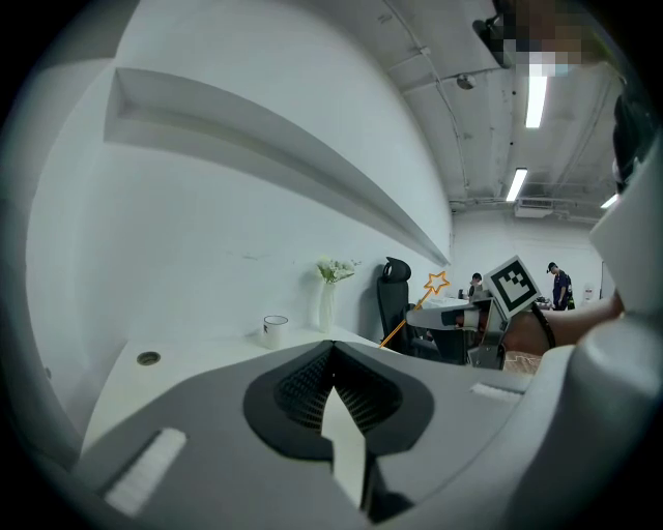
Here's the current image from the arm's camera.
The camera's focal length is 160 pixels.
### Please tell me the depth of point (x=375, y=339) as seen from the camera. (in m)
1.16 meters

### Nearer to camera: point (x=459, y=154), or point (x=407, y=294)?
Point (x=407, y=294)

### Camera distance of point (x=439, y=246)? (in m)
2.15 meters

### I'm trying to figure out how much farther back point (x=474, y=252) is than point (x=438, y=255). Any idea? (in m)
0.87 meters

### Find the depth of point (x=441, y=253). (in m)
2.38 meters

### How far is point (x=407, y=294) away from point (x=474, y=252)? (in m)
4.12 meters

